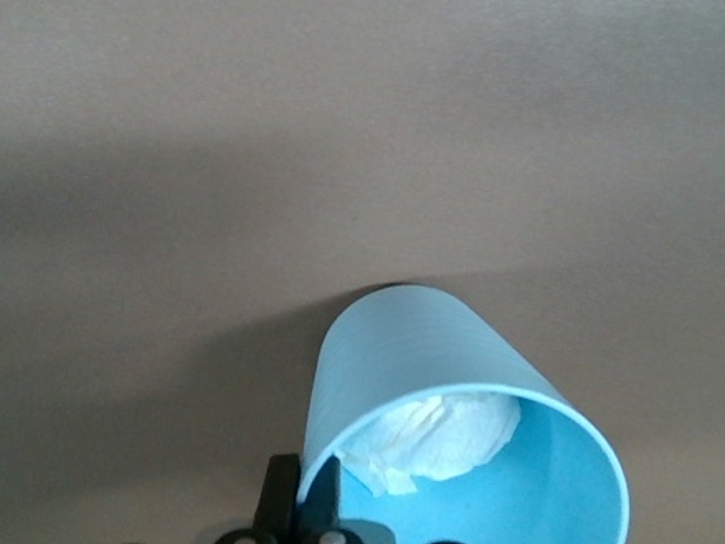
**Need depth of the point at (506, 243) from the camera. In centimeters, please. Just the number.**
20.6

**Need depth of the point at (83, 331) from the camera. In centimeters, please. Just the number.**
20.7

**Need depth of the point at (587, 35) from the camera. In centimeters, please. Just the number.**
18.6

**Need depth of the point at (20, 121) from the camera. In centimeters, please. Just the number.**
18.5

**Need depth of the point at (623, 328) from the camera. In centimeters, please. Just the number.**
21.8

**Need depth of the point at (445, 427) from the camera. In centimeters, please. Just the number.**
18.5

